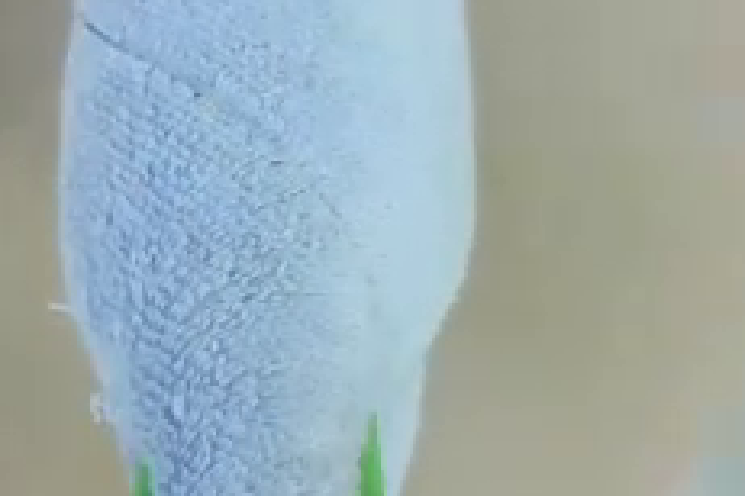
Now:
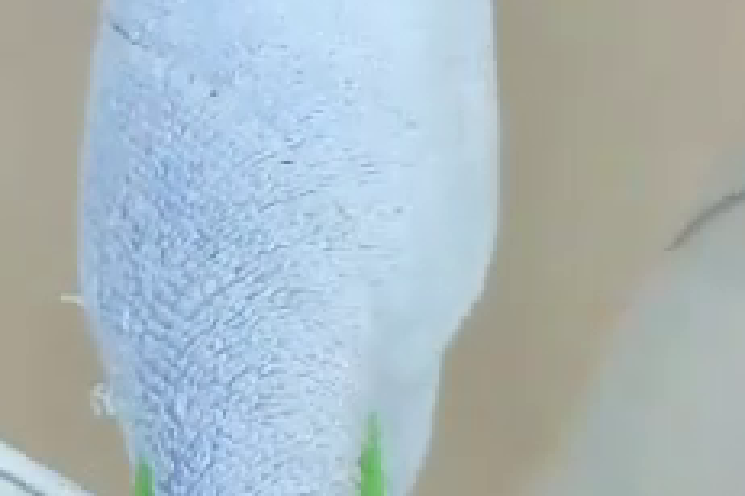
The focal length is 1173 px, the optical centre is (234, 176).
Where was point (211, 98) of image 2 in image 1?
moved
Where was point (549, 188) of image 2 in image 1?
[636, 317]
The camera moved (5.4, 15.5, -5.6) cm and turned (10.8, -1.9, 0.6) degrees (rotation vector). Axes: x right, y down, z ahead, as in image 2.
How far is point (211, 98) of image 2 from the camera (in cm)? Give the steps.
Same point in image 1: it moved, so can't triangulate
Estimated depth ~ 14.3 cm
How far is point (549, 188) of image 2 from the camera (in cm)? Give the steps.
Same point in image 1: (636, 317)
Lens distortion: too large to triangulate
Estimated depth ~ 55.4 cm
